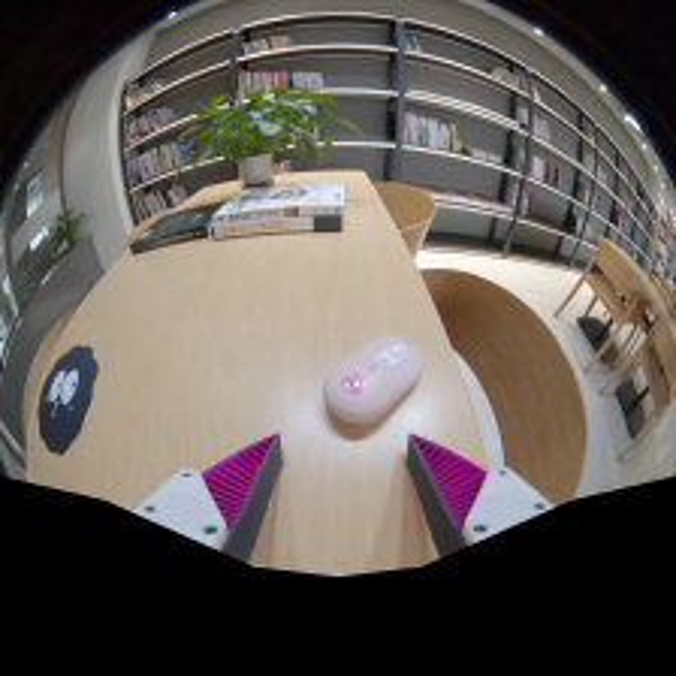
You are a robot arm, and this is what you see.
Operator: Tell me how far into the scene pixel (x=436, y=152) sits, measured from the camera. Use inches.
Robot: 56.0 inches.
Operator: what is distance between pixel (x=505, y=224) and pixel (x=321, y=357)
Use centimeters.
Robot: 264.5 centimeters.
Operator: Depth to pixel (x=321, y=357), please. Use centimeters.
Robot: 26.7 centimeters.
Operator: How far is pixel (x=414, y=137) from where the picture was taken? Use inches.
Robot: 56.1 inches.
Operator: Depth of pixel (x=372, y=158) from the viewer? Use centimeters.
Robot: 170.2 centimeters.
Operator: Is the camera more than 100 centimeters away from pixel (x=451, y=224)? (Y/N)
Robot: Y.
